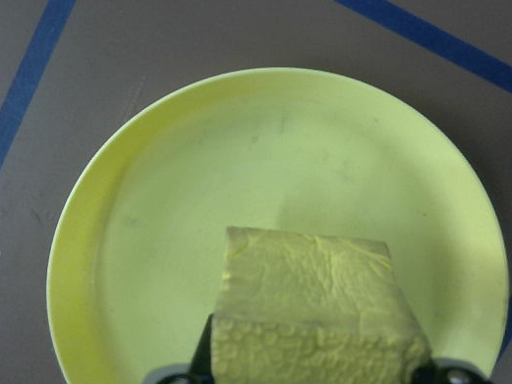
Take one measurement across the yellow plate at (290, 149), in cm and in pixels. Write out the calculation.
True size ≈ 17.7 cm
Opposite edges: (53, 243), (493, 212)
Apparent size = √((493 - 53)² + (243 - 212)²) = 441 px
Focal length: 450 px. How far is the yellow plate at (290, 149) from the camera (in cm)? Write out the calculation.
Distance from the camera = focal length · true size / apparent size = 450 · 17.7 / 441 = 18.1 cm
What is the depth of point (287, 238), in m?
0.160
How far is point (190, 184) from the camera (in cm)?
19.2
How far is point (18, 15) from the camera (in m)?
0.189
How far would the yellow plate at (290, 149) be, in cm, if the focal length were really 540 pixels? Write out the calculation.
Distance from the camera = focal length · true size / apparent size = 540 · 17.7 / 441 = 21.7 cm
